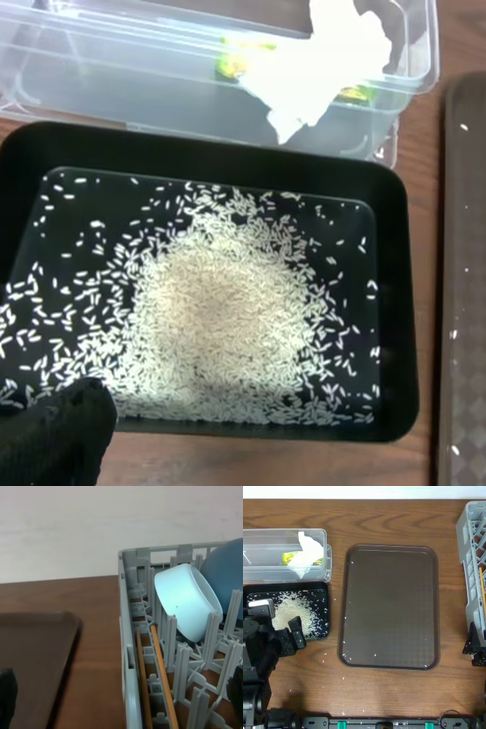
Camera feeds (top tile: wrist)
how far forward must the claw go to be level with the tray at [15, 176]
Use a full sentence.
Looking down the gripper's axis, the fingertips are behind the tray at [15, 176] by 20.6 cm.
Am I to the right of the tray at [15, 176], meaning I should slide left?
yes
